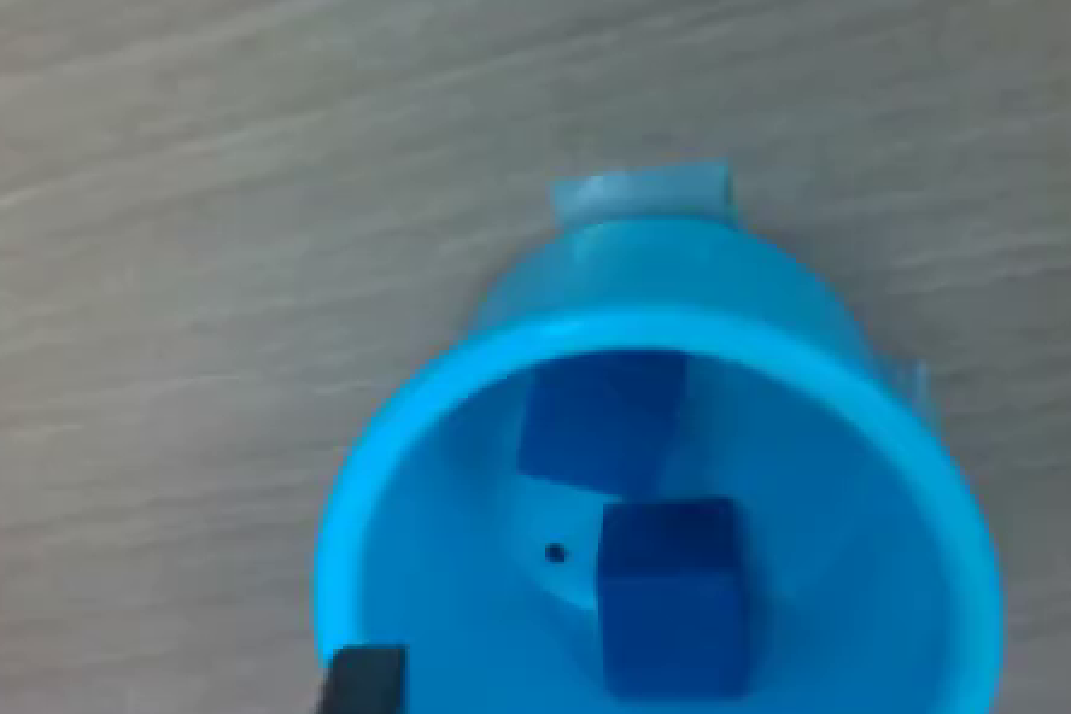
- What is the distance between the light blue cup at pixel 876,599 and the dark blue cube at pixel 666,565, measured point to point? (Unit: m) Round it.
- 0.04 metres
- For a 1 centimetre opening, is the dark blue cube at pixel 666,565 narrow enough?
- no
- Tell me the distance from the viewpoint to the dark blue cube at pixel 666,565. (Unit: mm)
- 262 millimetres
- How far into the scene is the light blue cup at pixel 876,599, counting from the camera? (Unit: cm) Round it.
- 26 centimetres
